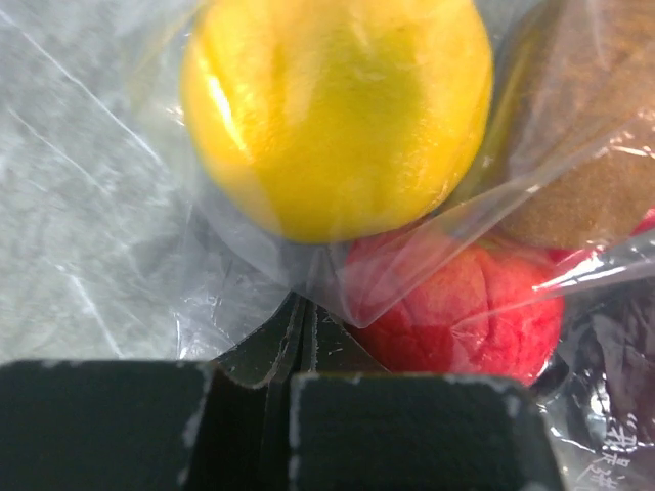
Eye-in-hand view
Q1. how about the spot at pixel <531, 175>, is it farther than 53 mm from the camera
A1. Yes.

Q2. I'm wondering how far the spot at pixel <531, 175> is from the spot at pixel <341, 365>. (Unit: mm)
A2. I'd say 87 mm.

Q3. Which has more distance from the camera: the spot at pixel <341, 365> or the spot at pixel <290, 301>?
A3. Farther: the spot at pixel <290, 301>

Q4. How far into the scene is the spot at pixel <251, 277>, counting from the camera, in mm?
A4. Roughly 157 mm from the viewpoint.

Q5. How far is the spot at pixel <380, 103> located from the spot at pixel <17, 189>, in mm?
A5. 128 mm

